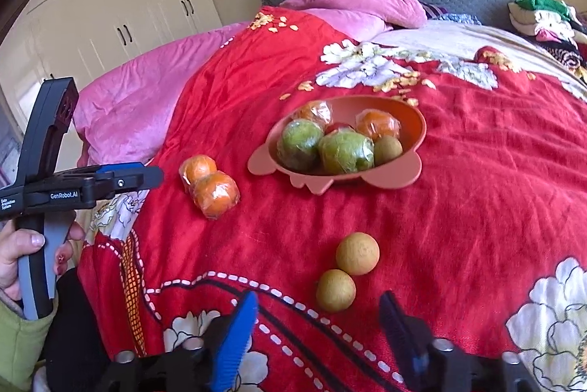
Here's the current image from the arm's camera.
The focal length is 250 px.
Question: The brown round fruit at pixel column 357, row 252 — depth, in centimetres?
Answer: The camera is 13.7 centimetres from the brown round fruit at pixel column 357, row 252.

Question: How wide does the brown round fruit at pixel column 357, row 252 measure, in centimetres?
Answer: Just about 2.4 centimetres.

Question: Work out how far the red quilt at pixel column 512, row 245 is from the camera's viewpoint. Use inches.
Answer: 4.5 inches.

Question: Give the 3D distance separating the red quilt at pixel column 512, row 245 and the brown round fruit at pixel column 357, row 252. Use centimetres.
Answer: My estimate is 9.6 centimetres.

